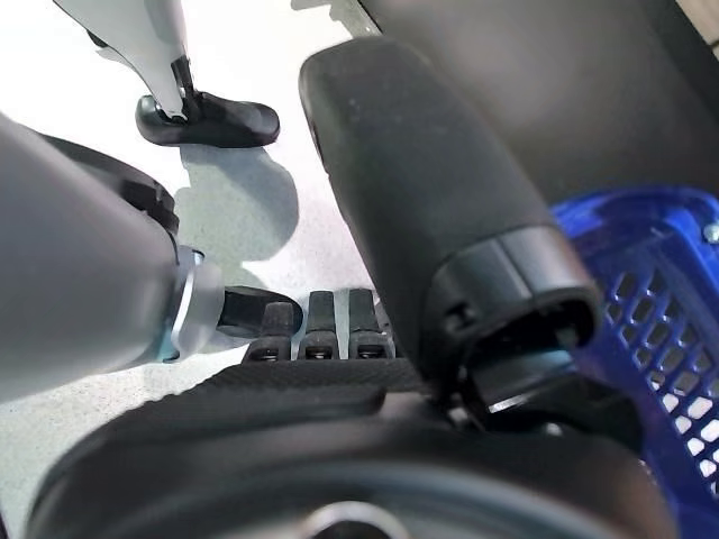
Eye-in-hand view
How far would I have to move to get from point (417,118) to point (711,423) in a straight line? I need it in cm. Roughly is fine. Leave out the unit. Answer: 42
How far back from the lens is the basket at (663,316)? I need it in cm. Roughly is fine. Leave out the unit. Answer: 29
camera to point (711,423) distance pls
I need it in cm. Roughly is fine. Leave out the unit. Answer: 30
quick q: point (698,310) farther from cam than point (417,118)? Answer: Yes
